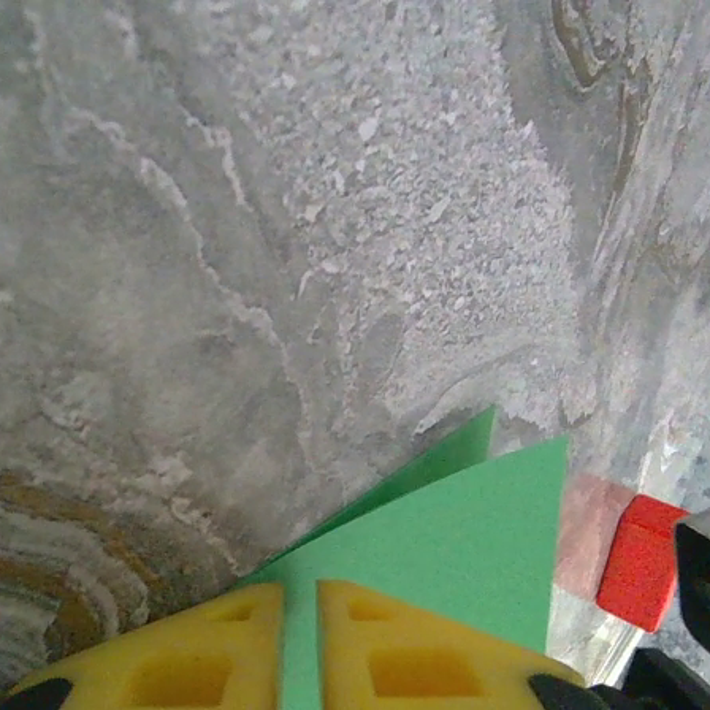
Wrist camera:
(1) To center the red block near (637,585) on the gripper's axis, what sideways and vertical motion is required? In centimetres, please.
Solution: 17.5 cm to the right / 15.8 cm down
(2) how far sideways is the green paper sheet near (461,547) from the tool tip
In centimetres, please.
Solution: 3.3 cm to the right
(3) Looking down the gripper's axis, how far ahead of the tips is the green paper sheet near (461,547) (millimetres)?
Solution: around 29 mm
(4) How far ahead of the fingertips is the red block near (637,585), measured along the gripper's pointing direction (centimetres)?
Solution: around 17.2 cm
